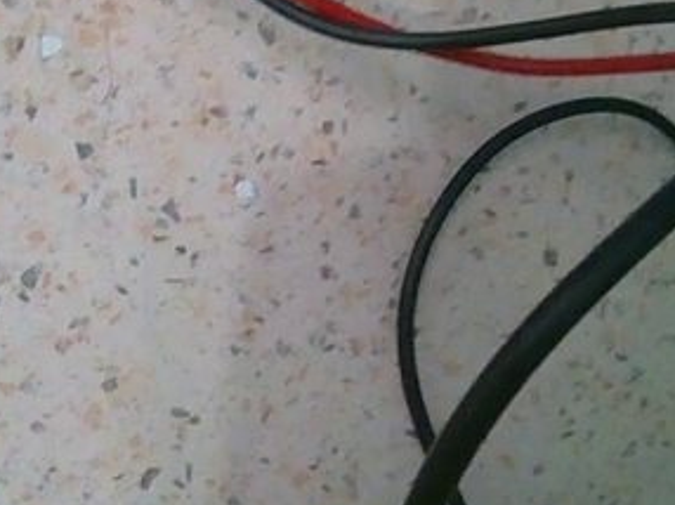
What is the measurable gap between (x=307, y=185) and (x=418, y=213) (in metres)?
0.022

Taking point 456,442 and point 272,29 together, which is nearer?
point 456,442

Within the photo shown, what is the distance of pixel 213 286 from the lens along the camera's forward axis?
16.4 cm

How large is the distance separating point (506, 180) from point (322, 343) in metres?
0.049

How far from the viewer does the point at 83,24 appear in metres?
0.162

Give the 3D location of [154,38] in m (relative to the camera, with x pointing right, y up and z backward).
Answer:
(-0.032, 0.038, -0.165)

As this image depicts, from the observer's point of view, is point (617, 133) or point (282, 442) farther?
point (617, 133)

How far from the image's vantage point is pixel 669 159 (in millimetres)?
193

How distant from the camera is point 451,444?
78 millimetres

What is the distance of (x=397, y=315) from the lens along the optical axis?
172 mm

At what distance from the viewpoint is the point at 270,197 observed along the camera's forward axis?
169mm

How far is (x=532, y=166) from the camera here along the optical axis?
18.4 cm

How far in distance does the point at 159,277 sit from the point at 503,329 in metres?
0.066

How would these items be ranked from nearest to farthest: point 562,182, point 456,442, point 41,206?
point 456,442
point 41,206
point 562,182

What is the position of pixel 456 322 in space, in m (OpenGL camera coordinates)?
(0.023, -0.013, -0.176)

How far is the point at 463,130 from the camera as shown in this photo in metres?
0.181

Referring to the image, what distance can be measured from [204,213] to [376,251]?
0.107ft

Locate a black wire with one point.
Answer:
(617,246)
